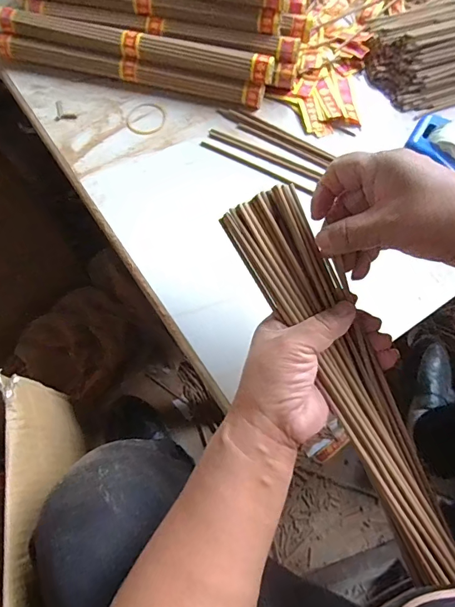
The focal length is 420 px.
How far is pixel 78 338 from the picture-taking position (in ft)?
2.411

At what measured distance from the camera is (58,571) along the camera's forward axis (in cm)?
29.4

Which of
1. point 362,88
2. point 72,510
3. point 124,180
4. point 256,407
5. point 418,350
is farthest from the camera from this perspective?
point 418,350

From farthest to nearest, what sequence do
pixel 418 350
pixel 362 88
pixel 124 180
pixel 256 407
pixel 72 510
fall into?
pixel 418 350
pixel 362 88
pixel 124 180
pixel 72 510
pixel 256 407

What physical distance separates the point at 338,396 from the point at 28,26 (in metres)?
0.521

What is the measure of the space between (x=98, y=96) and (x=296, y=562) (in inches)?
29.05

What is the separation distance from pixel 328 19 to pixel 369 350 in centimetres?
45.5

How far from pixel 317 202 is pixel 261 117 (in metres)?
0.231

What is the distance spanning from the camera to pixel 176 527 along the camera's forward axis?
0.886ft

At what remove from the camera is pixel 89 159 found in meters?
0.456

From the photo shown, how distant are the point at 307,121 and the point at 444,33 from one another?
0.185 meters

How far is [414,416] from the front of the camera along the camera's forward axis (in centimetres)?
67.6

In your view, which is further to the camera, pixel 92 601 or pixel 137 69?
pixel 137 69

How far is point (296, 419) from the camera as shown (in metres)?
0.276

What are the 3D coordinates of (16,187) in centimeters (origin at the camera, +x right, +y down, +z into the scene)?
(-54.6, -30.1, 109.6)

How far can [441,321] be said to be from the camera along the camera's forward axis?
803 mm

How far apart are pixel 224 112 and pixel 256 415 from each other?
354 mm

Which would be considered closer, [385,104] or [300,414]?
[300,414]

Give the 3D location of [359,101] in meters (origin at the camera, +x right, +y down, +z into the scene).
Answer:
(0.151, -0.231, 0.484)

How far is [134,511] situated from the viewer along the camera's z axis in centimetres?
30.5

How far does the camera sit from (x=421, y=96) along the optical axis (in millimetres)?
470

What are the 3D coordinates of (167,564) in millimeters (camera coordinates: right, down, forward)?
(-36, 159, 257)

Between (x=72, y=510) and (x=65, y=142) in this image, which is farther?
(x=65, y=142)
